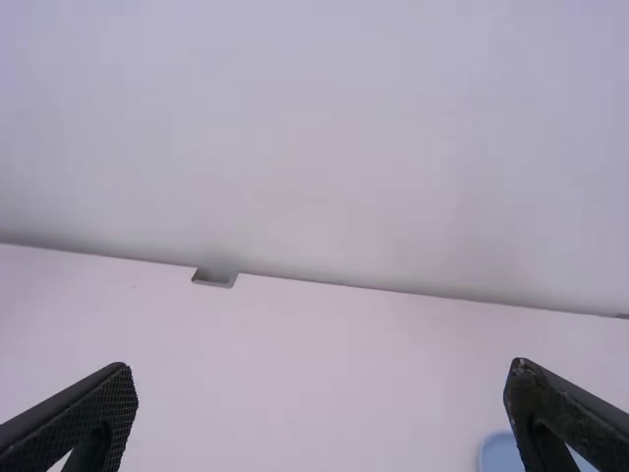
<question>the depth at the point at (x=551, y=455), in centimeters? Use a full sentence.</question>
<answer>The point at (x=551, y=455) lies at roughly 8.0 cm from the camera.</answer>
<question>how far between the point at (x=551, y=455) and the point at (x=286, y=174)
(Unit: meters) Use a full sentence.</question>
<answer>Measured point to point, the point at (x=551, y=455) and the point at (x=286, y=174) are 0.424 m apart.</answer>
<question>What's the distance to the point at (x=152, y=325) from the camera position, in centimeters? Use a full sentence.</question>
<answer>The point at (x=152, y=325) has a depth from the camera of 50.3 cm.</answer>
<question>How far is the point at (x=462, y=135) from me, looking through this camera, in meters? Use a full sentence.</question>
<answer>The camera sees the point at (x=462, y=135) at a depth of 0.404 m.</answer>
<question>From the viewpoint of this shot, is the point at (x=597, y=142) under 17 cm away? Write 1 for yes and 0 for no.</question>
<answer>0</answer>
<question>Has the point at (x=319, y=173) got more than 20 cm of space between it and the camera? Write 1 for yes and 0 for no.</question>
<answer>1</answer>
